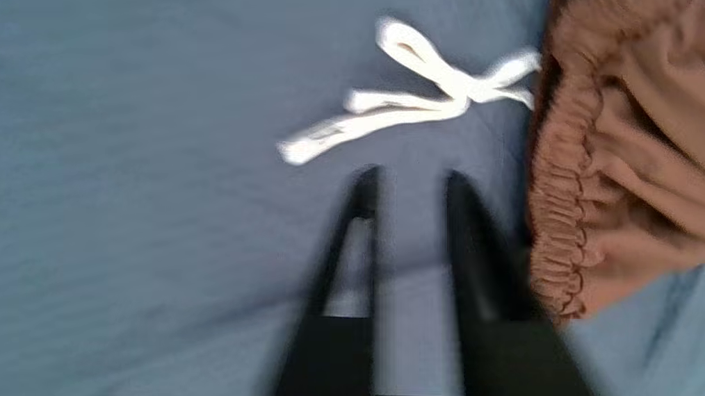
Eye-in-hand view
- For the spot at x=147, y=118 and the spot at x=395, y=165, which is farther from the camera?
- The spot at x=395, y=165 is the farther one.
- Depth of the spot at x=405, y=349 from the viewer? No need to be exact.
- About 28 cm from the camera.
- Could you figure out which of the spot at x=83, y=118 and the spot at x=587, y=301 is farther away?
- The spot at x=587, y=301 is more distant.
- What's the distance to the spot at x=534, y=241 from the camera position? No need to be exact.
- Close to 26 cm.
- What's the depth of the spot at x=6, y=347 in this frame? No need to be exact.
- Its depth is about 20 cm.
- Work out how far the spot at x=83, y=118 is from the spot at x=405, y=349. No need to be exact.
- Around 21 cm.
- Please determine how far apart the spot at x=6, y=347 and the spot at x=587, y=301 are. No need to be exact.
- About 30 cm.
